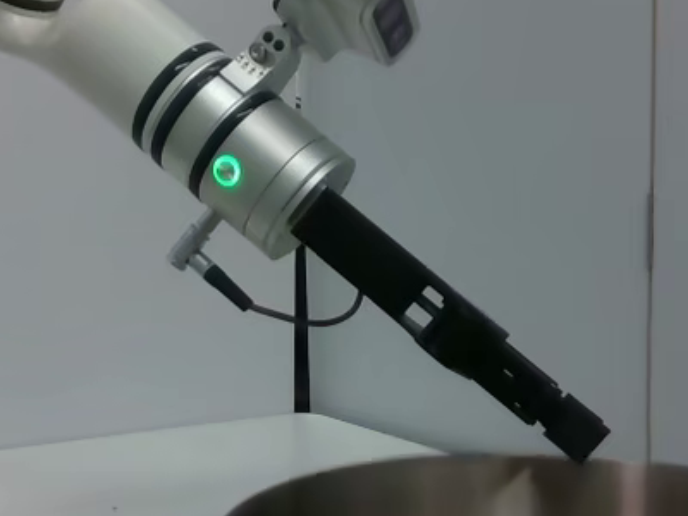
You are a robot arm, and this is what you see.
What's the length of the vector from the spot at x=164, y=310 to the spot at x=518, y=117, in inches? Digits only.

14.4

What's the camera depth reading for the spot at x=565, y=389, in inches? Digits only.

29.7

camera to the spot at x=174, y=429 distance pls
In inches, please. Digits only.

37.4

